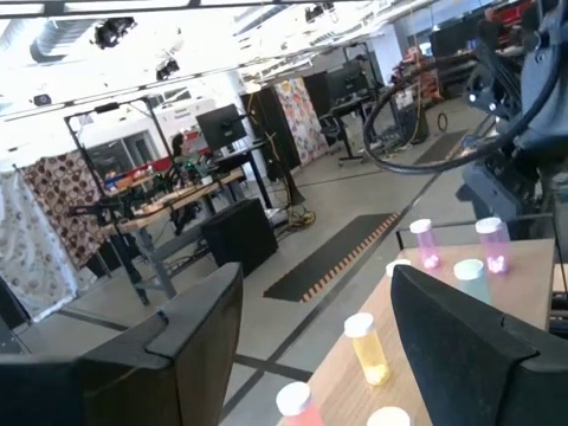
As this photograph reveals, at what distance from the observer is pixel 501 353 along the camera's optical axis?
0.061 meters

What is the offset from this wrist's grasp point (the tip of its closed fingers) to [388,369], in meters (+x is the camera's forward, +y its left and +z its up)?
(0.243, -0.086, -0.126)

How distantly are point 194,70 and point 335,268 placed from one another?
135.97 inches

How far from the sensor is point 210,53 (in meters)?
4.995

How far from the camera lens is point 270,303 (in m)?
2.766

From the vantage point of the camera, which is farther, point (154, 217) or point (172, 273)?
point (172, 273)

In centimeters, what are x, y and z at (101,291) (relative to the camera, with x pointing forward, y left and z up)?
(425.3, 202.7, -87.3)

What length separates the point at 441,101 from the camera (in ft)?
17.812

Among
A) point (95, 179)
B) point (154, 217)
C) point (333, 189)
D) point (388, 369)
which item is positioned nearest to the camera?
point (388, 369)

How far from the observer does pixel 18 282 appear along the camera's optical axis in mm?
3751

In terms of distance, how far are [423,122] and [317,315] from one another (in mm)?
4014

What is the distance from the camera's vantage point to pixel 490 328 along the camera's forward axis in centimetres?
6.8

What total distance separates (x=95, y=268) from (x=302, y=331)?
292.3cm

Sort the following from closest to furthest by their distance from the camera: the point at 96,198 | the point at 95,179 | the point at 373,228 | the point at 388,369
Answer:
the point at 388,369, the point at 373,228, the point at 95,179, the point at 96,198

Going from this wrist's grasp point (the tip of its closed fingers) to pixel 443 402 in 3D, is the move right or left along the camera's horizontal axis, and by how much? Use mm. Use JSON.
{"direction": "right", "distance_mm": 22}

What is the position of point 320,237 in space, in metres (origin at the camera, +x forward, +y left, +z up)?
(3.683, -0.347, -0.233)

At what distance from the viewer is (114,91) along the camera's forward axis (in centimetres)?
452.1

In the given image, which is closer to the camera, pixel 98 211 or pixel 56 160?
pixel 98 211

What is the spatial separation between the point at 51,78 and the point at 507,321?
518.5cm

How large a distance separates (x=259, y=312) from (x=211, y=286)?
2689 millimetres

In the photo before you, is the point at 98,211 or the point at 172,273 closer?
the point at 98,211

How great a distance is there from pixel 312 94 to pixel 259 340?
388.8 cm

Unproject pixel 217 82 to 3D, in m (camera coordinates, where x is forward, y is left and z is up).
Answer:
(5.080, 0.882, 1.727)

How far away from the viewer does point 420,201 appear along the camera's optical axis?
351.9 cm

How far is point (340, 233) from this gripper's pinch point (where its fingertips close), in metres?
3.514

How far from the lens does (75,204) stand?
156.34 inches

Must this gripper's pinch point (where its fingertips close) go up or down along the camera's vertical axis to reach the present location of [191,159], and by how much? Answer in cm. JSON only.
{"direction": "up", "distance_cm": 55.6}
